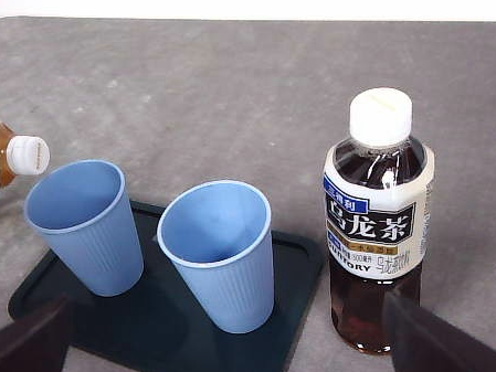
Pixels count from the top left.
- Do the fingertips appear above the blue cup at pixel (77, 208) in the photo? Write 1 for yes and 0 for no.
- 0.
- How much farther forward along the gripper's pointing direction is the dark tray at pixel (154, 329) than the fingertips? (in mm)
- 245mm from the fingertips.
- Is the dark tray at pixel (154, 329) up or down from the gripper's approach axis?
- Shift down.
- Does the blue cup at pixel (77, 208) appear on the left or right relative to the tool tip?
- I'd say left.
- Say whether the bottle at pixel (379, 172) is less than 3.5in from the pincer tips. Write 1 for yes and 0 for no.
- 0
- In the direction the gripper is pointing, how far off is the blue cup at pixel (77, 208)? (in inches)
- 12.0in.
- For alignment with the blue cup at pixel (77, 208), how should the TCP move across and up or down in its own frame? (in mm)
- Move 133mm left and 103mm down.
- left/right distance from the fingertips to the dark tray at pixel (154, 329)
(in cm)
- From here, 6.2cm left.
